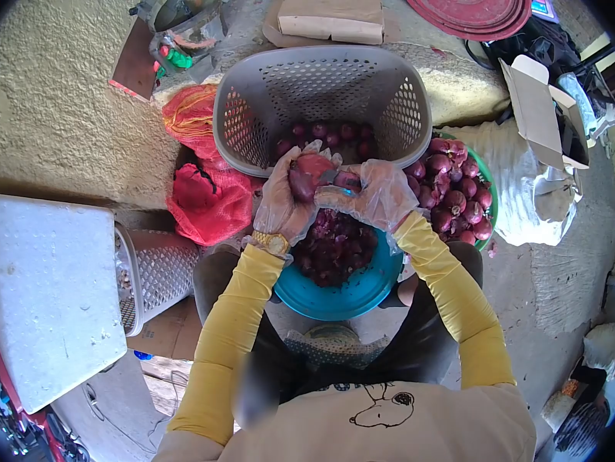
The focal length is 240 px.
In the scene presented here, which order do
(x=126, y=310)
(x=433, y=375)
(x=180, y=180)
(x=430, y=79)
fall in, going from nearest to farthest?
1. (x=433, y=375)
2. (x=126, y=310)
3. (x=430, y=79)
4. (x=180, y=180)

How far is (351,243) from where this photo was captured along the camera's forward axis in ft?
2.563

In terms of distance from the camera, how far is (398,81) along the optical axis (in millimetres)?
464

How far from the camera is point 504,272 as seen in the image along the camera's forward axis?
0.774m

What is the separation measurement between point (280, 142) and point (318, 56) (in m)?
0.371

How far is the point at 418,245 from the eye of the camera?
0.984ft

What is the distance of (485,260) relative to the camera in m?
0.782

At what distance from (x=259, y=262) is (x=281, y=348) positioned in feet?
0.644

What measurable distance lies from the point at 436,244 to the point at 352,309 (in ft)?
1.407

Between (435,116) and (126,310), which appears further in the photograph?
(435,116)

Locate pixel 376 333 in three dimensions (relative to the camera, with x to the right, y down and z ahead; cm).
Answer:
(25.5, 37.2, 78.8)

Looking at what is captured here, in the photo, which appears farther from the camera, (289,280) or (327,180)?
(289,280)

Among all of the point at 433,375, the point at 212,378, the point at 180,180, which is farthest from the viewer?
the point at 180,180

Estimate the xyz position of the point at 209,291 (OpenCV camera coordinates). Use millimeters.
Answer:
(-149, 92, 334)

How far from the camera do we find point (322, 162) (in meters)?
0.311

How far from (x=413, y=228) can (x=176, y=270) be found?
2.149ft

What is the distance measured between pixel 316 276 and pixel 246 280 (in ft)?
1.720

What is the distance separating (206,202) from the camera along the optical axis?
28.28 inches

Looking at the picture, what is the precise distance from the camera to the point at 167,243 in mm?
637

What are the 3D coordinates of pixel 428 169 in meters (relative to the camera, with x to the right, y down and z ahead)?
(0.290, -0.148, 0.504)

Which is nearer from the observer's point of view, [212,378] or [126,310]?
[212,378]

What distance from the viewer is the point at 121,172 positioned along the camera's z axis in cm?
46.0

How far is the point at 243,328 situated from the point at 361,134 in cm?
71.1
